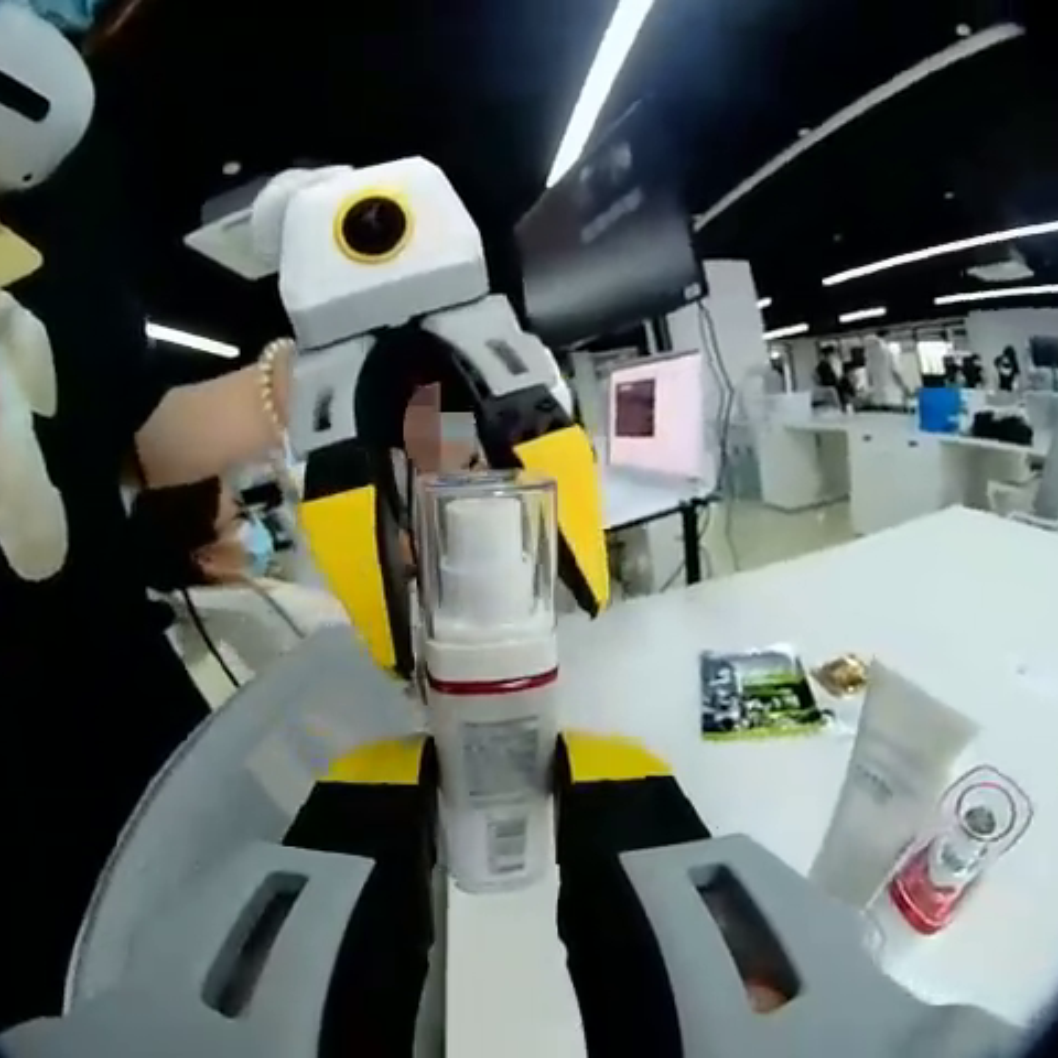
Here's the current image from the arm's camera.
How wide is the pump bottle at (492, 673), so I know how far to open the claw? 0.027 meters
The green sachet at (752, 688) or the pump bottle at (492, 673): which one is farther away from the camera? the green sachet
